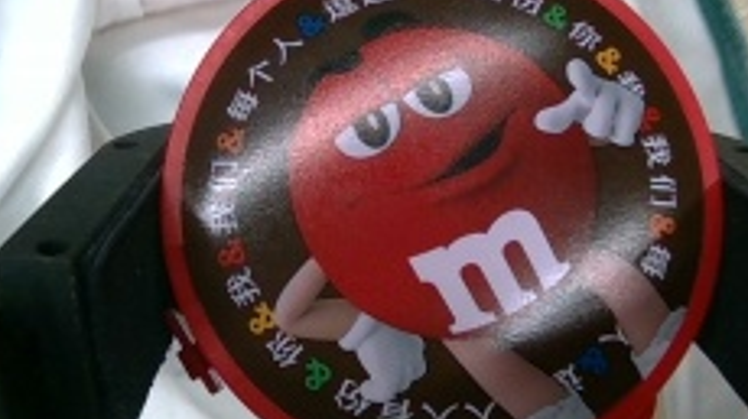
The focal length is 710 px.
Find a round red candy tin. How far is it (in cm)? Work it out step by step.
Pixel: (440, 203)
Edge pixels: (164, 211), (720, 211)
Size in the image = 720 - 164 = 556 px
Physical size ≈ 5.8 cm
Distance = focal length · physical size / size in the image = 710 · 5.8 / 556 = 7.4 cm
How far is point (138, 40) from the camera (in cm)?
26.4
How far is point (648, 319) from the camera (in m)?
0.071
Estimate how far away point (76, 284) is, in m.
0.063
